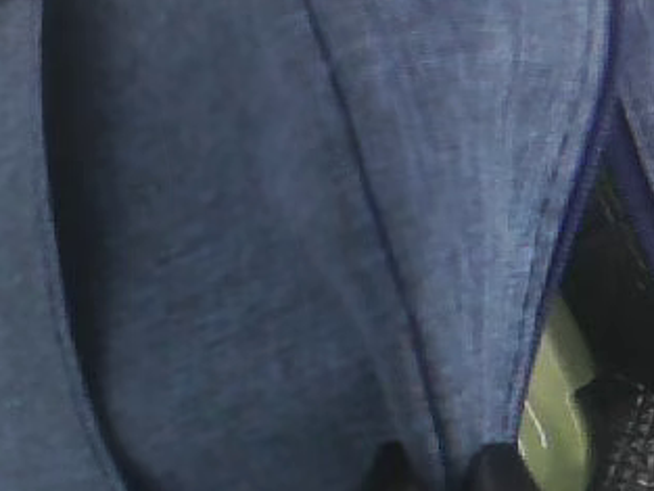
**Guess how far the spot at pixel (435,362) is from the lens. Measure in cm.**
10.3 cm

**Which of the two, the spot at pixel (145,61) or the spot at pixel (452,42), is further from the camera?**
the spot at pixel (145,61)

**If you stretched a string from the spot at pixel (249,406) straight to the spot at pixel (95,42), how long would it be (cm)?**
4.9 cm

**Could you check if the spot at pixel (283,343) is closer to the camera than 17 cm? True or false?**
true

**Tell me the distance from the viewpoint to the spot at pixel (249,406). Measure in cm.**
12.6 cm

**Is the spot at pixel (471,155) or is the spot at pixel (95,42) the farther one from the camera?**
the spot at pixel (95,42)

